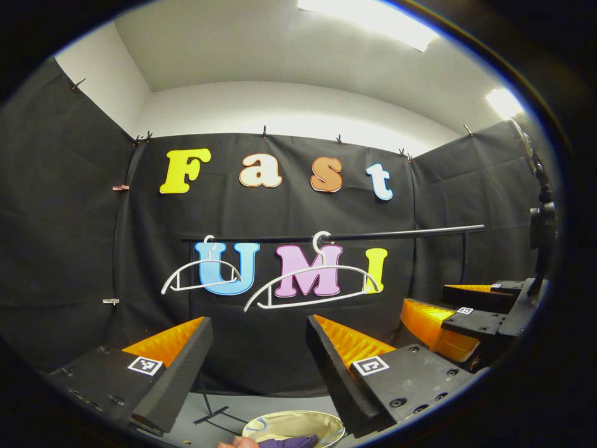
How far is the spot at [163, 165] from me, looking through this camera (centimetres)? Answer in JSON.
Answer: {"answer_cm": 90.8}
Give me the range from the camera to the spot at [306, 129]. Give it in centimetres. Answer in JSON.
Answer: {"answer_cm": 158.1}
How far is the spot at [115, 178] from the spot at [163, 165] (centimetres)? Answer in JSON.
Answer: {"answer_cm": 30.3}
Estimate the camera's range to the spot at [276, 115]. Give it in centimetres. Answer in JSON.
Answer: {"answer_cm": 159.6}
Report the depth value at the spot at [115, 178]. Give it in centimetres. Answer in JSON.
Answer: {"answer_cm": 71.5}
